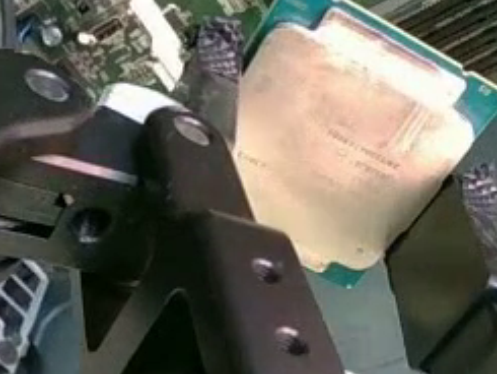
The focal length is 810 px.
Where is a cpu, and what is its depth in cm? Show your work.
Pixel: (356, 139)
Endpoints: (240, 79), (433, 195)
Apparent span = √((433 − 240)² + (195 − 79)²) = 225 px
True span ≈ 4.2 cm
Depth = focal length × true span / apparent span = 810 × 4.2 / 225 = 15.1 cm
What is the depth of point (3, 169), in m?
0.096
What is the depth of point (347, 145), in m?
0.143
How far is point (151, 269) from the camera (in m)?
0.095
